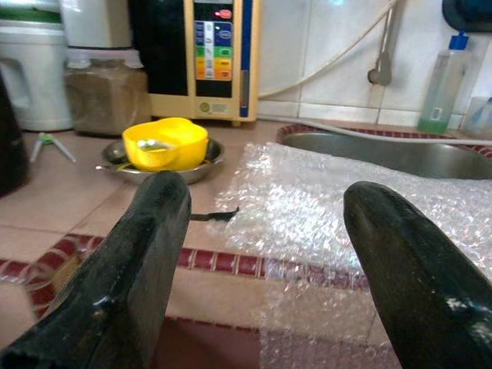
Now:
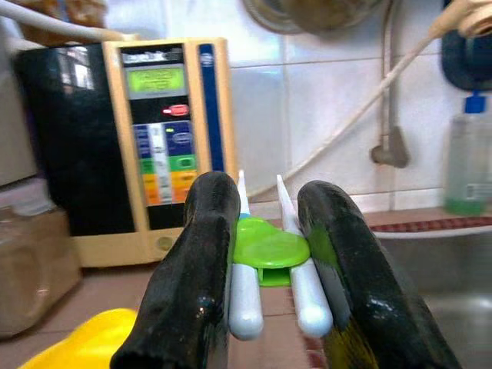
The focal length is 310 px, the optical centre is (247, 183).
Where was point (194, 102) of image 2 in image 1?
[235, 9]
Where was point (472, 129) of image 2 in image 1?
[448, 62]
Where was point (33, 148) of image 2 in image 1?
[130, 29]
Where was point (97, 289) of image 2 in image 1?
hidden
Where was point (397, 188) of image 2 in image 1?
[383, 106]
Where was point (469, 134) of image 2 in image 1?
[445, 67]
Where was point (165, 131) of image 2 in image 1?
[214, 28]
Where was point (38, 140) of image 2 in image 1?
[134, 23]
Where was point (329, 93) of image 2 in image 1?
[343, 18]
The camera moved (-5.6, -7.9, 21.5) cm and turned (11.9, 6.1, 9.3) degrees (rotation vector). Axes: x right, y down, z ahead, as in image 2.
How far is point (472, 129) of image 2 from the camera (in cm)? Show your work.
Same point in image 1: (448, 62)
Lens distortion: small
With the camera's turn undone = (448, 62) rotated by (-11.9, -6.1, -9.3) degrees = (379, 112)
Shift in x = 379 − 472 = -93 px
Pixels from centre = 379 − 247 = 132 px
Depth = (focal length × move right − pixels from centre × move ahead) / shift = (310 × (-5.6) − 132 × 21.5) / (-93) = (-1736 − 2838) / (-93) = -4574 / (-93) = 49.2 cm
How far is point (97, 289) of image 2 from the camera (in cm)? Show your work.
Same point in image 1: hidden, so can't triangulate
Depth by eye ≈ 38.0 cm
